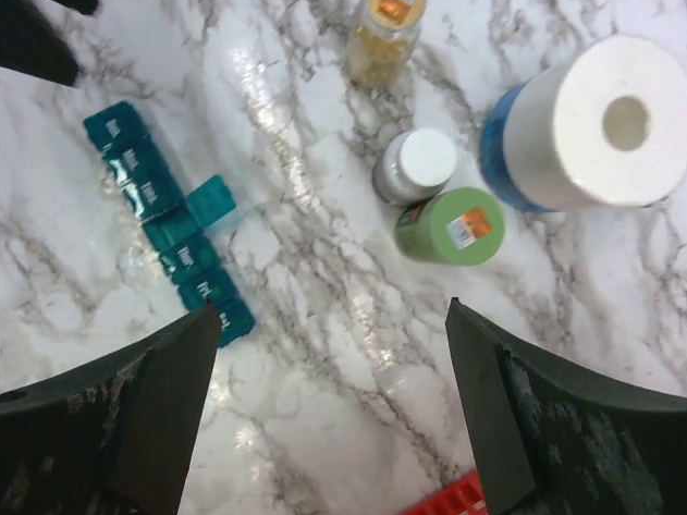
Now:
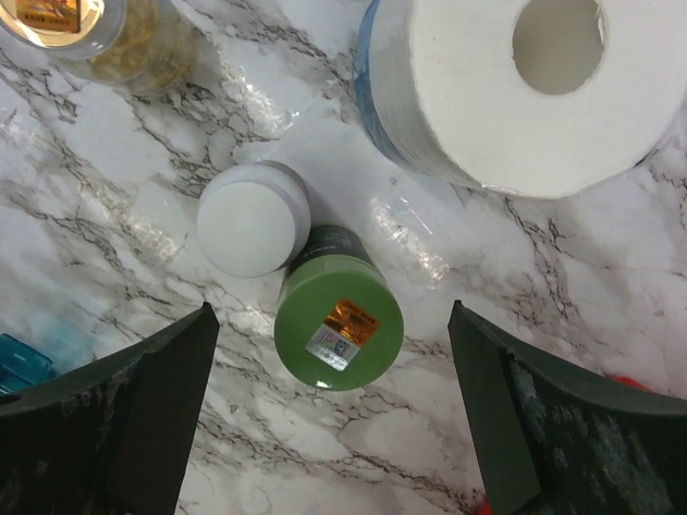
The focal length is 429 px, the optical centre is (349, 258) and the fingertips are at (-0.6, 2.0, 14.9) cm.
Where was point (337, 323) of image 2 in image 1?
[468, 220]
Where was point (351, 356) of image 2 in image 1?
[467, 244]
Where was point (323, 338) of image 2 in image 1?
[457, 225]
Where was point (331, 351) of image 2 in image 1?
[458, 235]
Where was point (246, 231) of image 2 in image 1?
[429, 157]
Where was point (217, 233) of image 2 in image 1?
[412, 151]
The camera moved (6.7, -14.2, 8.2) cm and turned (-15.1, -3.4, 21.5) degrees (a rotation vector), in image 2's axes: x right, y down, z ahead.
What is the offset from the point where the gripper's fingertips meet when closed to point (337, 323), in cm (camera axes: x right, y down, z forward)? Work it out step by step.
Same point in image 1: (468, 220)
Lens distortion: small
With the camera's turn undone = (468, 220) rotated by (15.1, 3.4, -21.5) degrees = (459, 50)
Parallax in y = 50 - 323 = -273 px
Pixels from centre = 50 - 258 = -208 px
Depth = (focal length * move down - pixels from centre * move ahead) / parallax = (429 * (-14.2) - (-208) * 8.2) / (-273) = (-6091.8 - (-1705.6)) / (-273) = -4386.2 / (-273) = 16.1 cm
Right of the camera = (x - centre x) * depth / focal length = (337 - 349) * 16.1 / 429 = -0.5 cm
Down from the camera = (y - centre y) * depth / focal length = (323 - 258) * 16.1 / 429 = 2.4 cm
From the fingertips = (right, down, depth) - fingertips = (-0.5, 2.4, 16.1) - (-0.6, 2.0, 14.9) = (0.1, 0.4, 1.2) cm
Between the fingers? maybe
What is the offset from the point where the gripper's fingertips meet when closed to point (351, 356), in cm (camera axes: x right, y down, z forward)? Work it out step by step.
Same point in image 1: (467, 244)
Lens distortion: small
With the camera's turn undone = (467, 244) rotated by (15.1, 3.4, -21.5) degrees = (466, 77)
Parallax in y = 77 - 356 = -279 px
Pixels from centre = 77 - 258 = -181 px
Depth = (focal length * move down - pixels from centre * move ahead) / parallax = (429 * (-14.2) - (-181) * 8.2) / (-279) = (-6091.8 - (-1484.2)) / (-279) = -4607.6 / (-279) = 16.5 cm
Right of the camera = (x - centre x) * depth / focal length = (351 - 349) * 16.5 / 429 = 0.1 cm
Down from the camera = (y - centre y) * depth / focal length = (356 - 258) * 16.5 / 429 = 3.8 cm
From the fingertips = (right, down, depth) - fingertips = (0.1, 3.8, 16.5) - (-0.6, 2.0, 14.9) = (0.7, 1.8, 1.6) cm
Between the fingers? no
